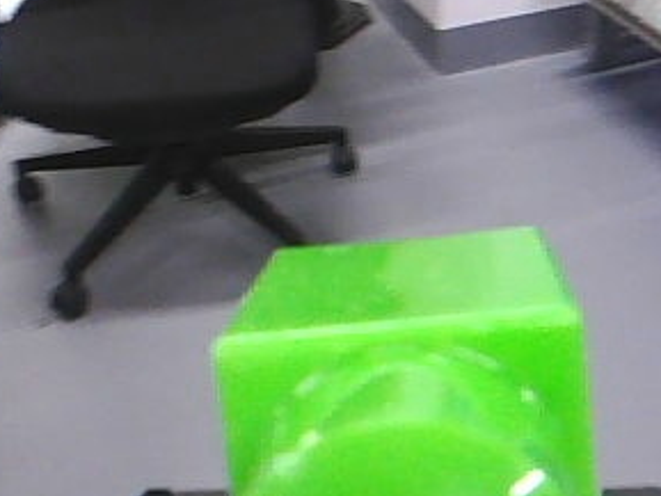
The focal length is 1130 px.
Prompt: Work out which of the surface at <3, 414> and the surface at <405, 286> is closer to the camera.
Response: The surface at <405, 286>.

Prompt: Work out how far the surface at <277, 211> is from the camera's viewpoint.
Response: About 193 centimeters.

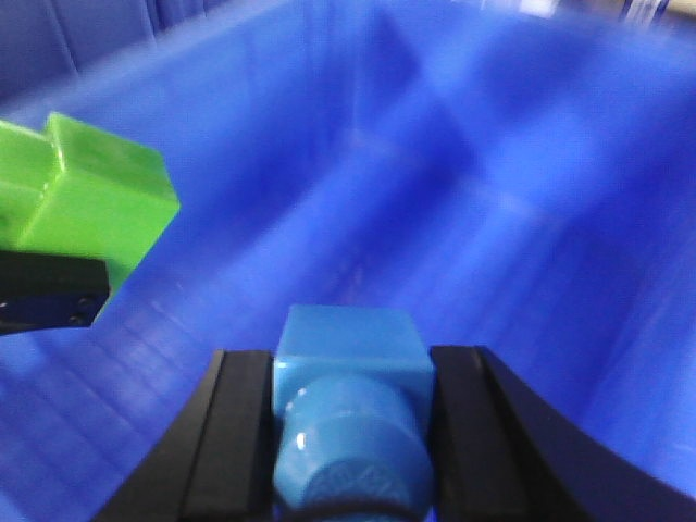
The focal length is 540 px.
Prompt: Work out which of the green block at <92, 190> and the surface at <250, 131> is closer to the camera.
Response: The green block at <92, 190>.

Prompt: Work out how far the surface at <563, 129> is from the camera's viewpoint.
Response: About 41 centimeters.

